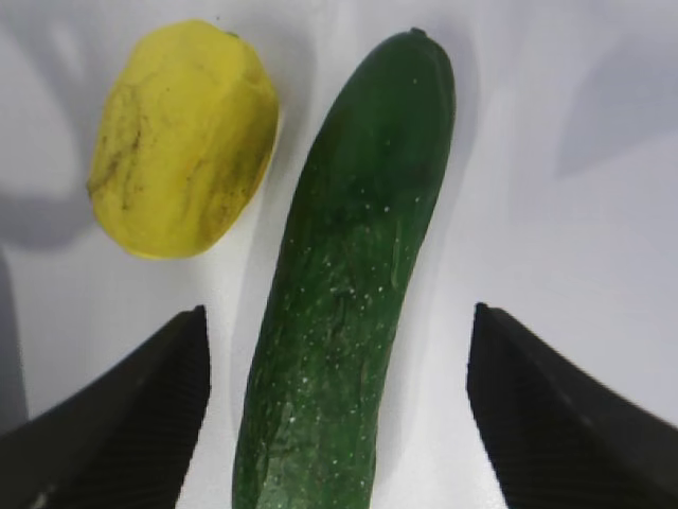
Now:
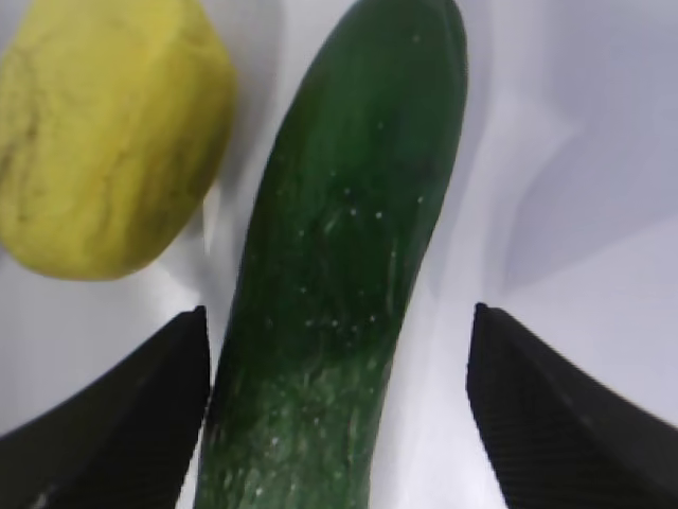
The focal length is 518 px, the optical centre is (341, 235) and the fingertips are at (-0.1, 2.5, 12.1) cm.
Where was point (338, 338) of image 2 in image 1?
[354, 302]
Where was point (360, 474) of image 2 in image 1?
[370, 414]
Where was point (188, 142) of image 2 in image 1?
[244, 155]
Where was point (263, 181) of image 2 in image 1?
[299, 185]
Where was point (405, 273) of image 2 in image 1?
[406, 255]
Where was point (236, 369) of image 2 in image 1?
[276, 325]
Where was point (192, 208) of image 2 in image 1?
[243, 207]
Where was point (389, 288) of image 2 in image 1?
[394, 267]
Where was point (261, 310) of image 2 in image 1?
[296, 279]
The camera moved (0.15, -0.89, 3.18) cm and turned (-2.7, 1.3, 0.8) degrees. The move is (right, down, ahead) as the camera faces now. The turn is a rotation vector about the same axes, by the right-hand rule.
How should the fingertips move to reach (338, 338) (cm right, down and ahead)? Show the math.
In image 1: (354, 302)
Lens distortion: small
Without the rotation = (354, 302) rotated by (2.7, -1.3, -0.8) degrees = (343, 277)
Shift in y = 277 - 338 = -61 px
Pixels from centre = 277 - 235 = 42 px
Depth = (focal length * move down - pixels from centre * move ahead) / shift = (518 * (-0.89) - 42 * 3.18) / (-61) = (-461.02 - 133.56) / (-61) = -594.58 / (-61) = 9.7 cm
Right of the camera = (x - centre x) * depth / focal length = (338 - 341) * 9.7 / 518 = -0.1 cm
Down from the camera = (y - centre y) * depth / focal length = (338 - 235) * 9.7 / 518 = 1.9 cm
From the fingertips = (right, down, depth) - fingertips = (-0.1, 1.9, 9.7) - (-0.1, 2.5, 12.1) = (0.0, -0.6, -2.4) cm
Between the fingers? maybe
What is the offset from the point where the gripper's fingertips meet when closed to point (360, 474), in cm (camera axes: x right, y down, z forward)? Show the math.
In image 1: (370, 414)
Lens distortion: small
Without the rotation = (370, 414) rotated by (2.7, -1.3, -0.8) degrees = (360, 387)
Shift in y = 387 - 474 = -87 px
Pixels from centre = 387 - 235 = 152 px
Depth = (focal length * move down - pixels from centre * move ahead) / shift = (518 * (-0.89) - 152 * 3.18) / (-87) = (-461.02 - 483.36) / (-87) = -944.38 / (-87) = 10.9 cm
Right of the camera = (x - centre x) * depth / focal length = (360 - 341) * 10.9 / 518 = 0.4 cm
Down from the camera = (y - centre y) * depth / focal length = (474 - 235) * 10.9 / 518 = 5.0 cm
From the fingertips = (right, down, depth) - fingertips = (0.4, 5.0, 10.9) - (-0.1, 2.5, 12.1) = (0.5, 2.5, -1.2) cm
Between the fingers? maybe
